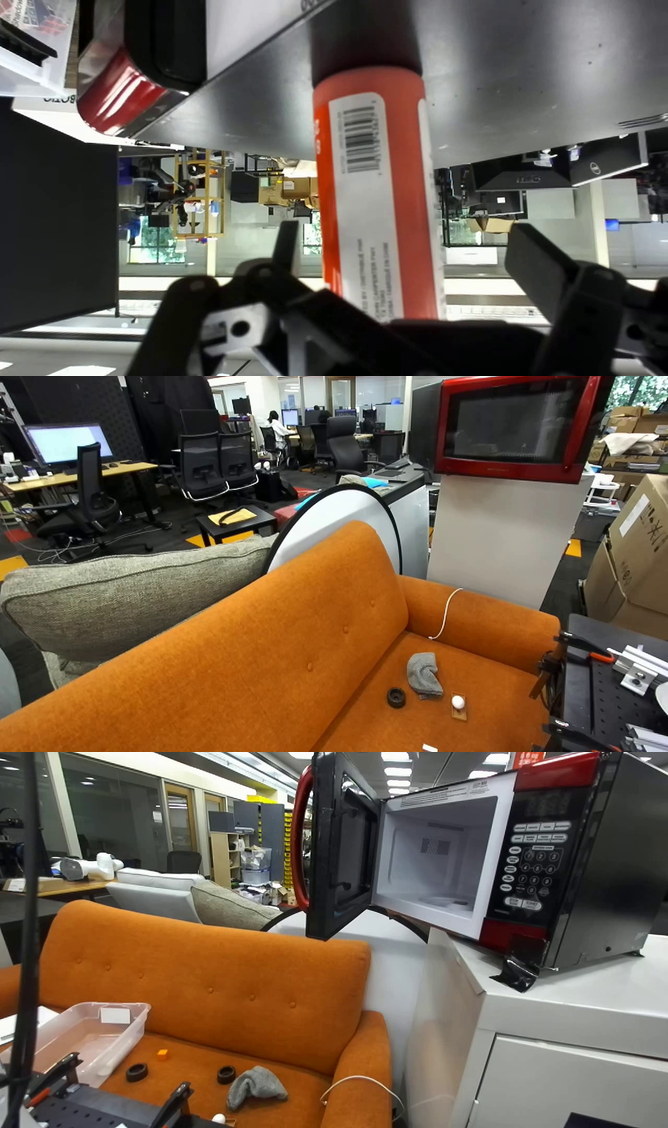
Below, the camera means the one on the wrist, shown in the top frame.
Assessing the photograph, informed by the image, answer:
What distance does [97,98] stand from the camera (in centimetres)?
19.1

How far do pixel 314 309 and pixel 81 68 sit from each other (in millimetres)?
200

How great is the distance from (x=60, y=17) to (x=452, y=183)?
3.038 meters

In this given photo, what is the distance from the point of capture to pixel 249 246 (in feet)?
16.509

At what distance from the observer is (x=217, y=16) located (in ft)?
0.525

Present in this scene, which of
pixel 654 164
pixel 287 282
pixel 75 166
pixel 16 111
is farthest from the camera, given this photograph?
pixel 654 164

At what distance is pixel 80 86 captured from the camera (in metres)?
0.209

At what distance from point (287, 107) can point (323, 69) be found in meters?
0.046

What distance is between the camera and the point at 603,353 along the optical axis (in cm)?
7.7

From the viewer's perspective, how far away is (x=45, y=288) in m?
1.371

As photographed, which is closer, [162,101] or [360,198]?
[360,198]

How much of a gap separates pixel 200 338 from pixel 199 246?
5.369 meters

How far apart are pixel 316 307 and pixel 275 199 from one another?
3.680m

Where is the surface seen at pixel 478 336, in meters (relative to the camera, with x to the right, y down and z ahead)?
(0.035, 0.035, 0.091)

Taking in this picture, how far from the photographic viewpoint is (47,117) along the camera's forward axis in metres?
1.184

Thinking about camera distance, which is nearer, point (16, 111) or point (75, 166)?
point (16, 111)

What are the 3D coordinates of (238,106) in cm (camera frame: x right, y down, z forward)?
(-4.7, -4.1, 18.7)

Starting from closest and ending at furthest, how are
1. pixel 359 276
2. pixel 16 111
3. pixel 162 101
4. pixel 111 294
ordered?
pixel 359 276
pixel 162 101
pixel 16 111
pixel 111 294

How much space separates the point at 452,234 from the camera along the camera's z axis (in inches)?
171.80

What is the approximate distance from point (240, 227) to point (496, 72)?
5.080 meters

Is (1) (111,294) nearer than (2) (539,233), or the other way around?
(2) (539,233)

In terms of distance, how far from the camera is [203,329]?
0.300 ft

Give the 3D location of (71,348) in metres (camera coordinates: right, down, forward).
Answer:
(-2.291, 1.393, 3.358)
